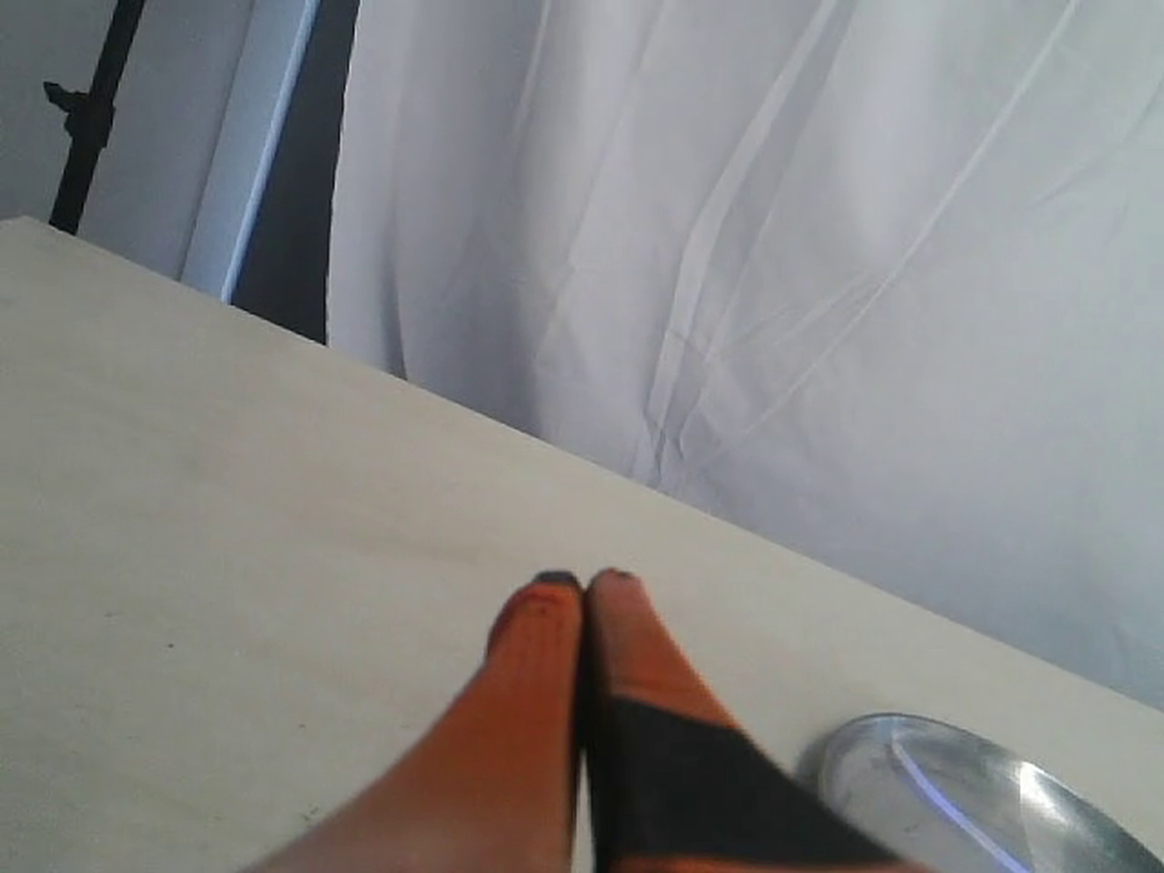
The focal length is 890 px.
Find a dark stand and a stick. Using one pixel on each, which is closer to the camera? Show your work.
Dark stand: pixel (90, 108), depth ≈ 77.3 cm
Stick: pixel (959, 822), depth ≈ 50.4 cm
Depths: 50.4 < 77.3
Closer: stick
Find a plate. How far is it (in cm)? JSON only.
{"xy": [872, 772], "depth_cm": 50.9}
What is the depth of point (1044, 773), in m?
0.561
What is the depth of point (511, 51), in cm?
78.6
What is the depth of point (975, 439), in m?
0.863
